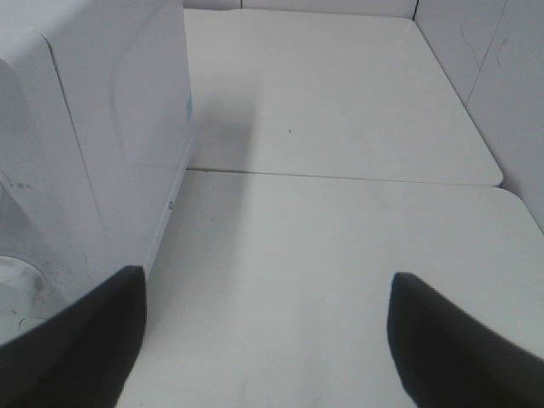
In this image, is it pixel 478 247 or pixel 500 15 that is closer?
pixel 478 247

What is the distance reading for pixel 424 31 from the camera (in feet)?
2.773

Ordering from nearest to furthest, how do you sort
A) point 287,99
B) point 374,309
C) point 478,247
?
1. point 374,309
2. point 478,247
3. point 287,99

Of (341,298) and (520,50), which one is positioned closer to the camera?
(341,298)

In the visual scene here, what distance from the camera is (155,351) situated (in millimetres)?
343

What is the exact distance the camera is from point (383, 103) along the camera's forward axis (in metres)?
0.657

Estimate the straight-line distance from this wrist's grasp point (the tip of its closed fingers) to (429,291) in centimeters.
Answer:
4.2

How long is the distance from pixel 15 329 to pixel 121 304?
270 mm

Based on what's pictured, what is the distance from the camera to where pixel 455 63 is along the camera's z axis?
2.299ft

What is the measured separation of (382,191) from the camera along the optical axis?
0.504 m

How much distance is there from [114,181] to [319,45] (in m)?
0.615

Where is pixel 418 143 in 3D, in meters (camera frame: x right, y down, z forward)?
(0.199, -0.062, 0.580)

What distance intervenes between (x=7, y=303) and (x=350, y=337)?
0.254 meters

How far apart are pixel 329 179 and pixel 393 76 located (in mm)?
306

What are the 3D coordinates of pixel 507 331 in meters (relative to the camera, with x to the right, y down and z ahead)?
(0.205, 0.123, 0.373)

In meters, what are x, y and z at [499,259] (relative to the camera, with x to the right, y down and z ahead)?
(0.229, 0.071, 0.433)

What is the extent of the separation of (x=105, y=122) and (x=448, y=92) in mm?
583

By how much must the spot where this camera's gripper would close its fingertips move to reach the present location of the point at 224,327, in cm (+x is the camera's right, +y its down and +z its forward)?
(-4.0, 8.6, 24.1)

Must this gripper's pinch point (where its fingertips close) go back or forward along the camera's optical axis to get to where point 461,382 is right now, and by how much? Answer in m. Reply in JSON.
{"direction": "back", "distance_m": 0.032}

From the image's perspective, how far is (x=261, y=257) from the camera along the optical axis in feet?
1.379

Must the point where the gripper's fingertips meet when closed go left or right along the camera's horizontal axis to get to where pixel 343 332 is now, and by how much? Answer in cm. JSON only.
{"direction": "right", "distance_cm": 6.1}

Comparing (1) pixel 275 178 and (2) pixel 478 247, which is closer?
(2) pixel 478 247

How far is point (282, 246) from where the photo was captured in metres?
0.434

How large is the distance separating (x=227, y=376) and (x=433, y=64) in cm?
65.4

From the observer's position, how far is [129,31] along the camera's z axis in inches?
11.85

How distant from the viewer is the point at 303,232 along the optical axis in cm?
44.9

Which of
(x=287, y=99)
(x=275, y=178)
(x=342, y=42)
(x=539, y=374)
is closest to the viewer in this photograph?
(x=539, y=374)
